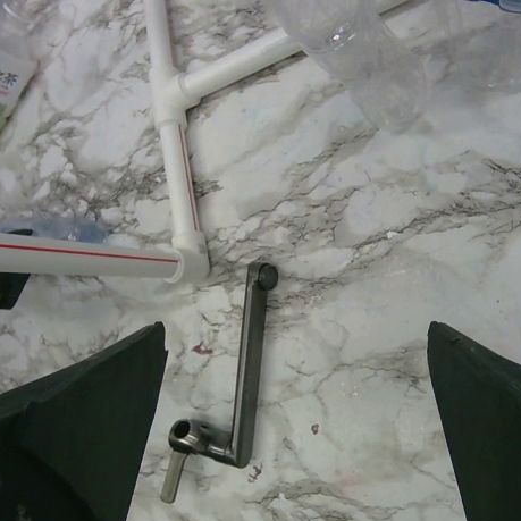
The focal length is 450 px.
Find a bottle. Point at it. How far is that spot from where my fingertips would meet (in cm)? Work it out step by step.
Where the fingertips would meet: at (294, 334), depth ≈ 14.9 cm
Bottle: at (343, 34), depth ≈ 24.8 cm
Ahead = object depth − fingertip depth = 24.8 − 14.9 = 9.9 cm
Right of the fingertips ≈ 2.3 cm
Down from the fingertips ≈ -15.5 cm
Straight-line distance = √(ahead² + right² + down²) = √(9.9² + 2.3² + (-15.5)²) = 18.5 cm
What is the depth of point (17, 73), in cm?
59.5
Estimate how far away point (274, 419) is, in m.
0.425
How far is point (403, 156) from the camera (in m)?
0.379
